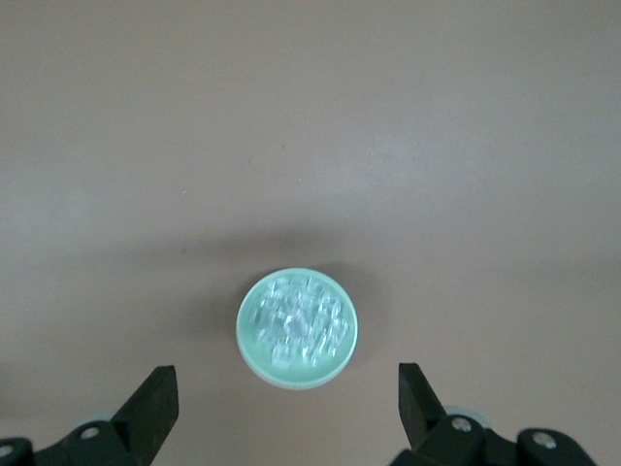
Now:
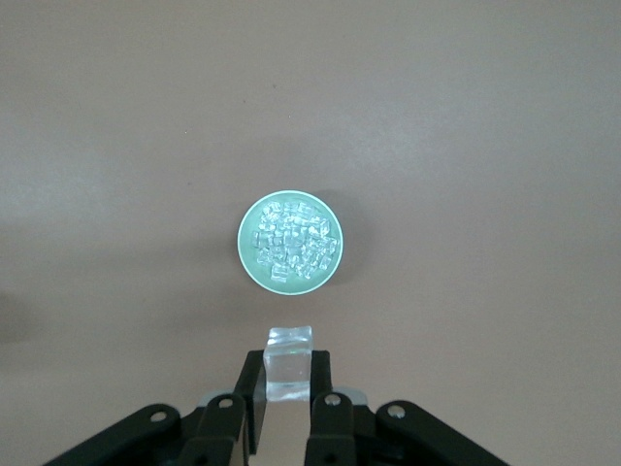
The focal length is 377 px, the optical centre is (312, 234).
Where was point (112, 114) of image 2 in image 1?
[101, 169]
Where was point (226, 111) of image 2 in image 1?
[229, 171]
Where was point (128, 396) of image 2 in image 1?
out of view
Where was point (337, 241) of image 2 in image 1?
[349, 323]
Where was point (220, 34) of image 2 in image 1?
[226, 88]
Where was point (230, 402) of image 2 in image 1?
on the gripper
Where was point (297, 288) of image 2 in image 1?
[301, 378]
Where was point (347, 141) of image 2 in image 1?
[363, 210]
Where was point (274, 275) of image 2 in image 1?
[275, 358]
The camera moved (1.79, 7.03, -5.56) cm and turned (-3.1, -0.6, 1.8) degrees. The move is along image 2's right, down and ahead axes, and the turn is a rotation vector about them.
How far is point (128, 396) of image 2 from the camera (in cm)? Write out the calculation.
Same point in image 1: out of view, so can't triangulate
Depth ≈ 57.6 cm
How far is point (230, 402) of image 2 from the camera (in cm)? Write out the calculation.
Same point in image 1: it moves with the camera, so can't triangulate
Depth ≈ 11.6 cm
